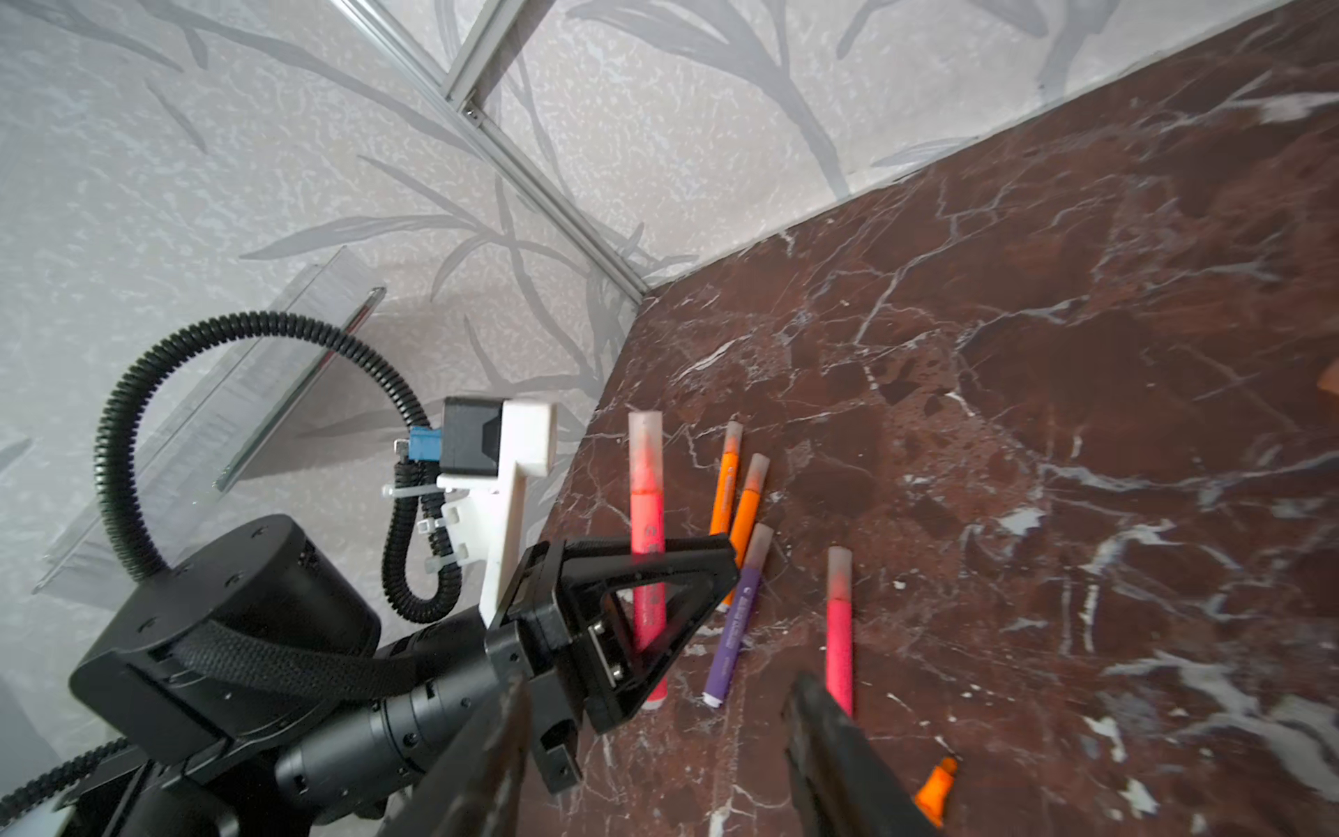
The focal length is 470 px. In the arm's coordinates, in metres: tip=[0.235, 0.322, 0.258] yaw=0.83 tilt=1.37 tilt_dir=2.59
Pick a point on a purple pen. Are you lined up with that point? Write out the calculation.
Purple pen: pixel (727, 667)
Where the gripper would land if it went straight down: below the picture
Gap right in the picture ~ -0.138 m
Gap up in the picture ~ 0.107 m
Picture right, in the arm's axes = (cos(yaw), sin(yaw)) = (cos(0.83), sin(0.83)) = (0.675, 0.738)
Picture up, in the arm's axes = (-sin(yaw), cos(yaw)) = (-0.738, 0.675)
Move = gap right * picture right + gap up * picture up = -0.138 * (0.675, 0.738) + 0.107 * (-0.738, 0.675) = (-0.172, -0.030) m
Target = tip + move = (0.235, 0.322) + (-0.172, -0.030) = (0.063, 0.292) m
Length of the move = sqrt((-0.172)**2 + (-0.030)**2) = 0.175 m
Lined up (within 0.02 m)? 0.175 >= 0.02, so no
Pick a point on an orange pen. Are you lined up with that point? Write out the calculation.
Orange pen: pixel (750, 498)
Where the gripper would land if it went straight down: below the picture
Gap right in the picture ~ -0.090 m
Gap up in the picture ~ 0.228 m
Picture right, in the arm's axes = (cos(yaw), sin(yaw)) = (cos(0.83), sin(0.83)) = (0.675, 0.738)
Picture up, in the arm's axes = (-sin(yaw), cos(yaw)) = (-0.738, 0.675)
Move = gap right * picture right + gap up * picture up = -0.090 * (0.675, 0.738) + 0.228 * (-0.738, 0.675) = (-0.229, 0.087) m
Target = tip + move = (0.235, 0.322) + (-0.229, 0.087) = (0.006, 0.409) m
Length of the move = sqrt((-0.229)**2 + 0.087**2) = 0.245 m
Lined up (within 0.02 m)? 0.245 >= 0.02, so no
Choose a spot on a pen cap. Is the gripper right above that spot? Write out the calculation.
Pen cap: pixel (644, 423)
Where the gripper would land if it went straight down: below the picture
Gap right in the picture ~ -0.032 m
Gap up in the picture ~ 0.124 m
Picture right, in the arm's axes = (cos(yaw), sin(yaw)) = (cos(0.83), sin(0.83)) = (0.675, 0.738)
Picture up, in the arm's axes = (-sin(yaw), cos(yaw)) = (-0.738, 0.675)
Move = gap right * picture right + gap up * picture up = -0.032 * (0.675, 0.738) + 0.124 * (-0.738, 0.675) = (-0.113, 0.060) m
Target = tip + move = (0.235, 0.322) + (-0.113, 0.060) = (0.122, 0.382) m
Length of the move = sqrt((-0.113)**2 + 0.060**2) = 0.128 m
Lined up (within 0.02 m)? 0.128 >= 0.02, so no
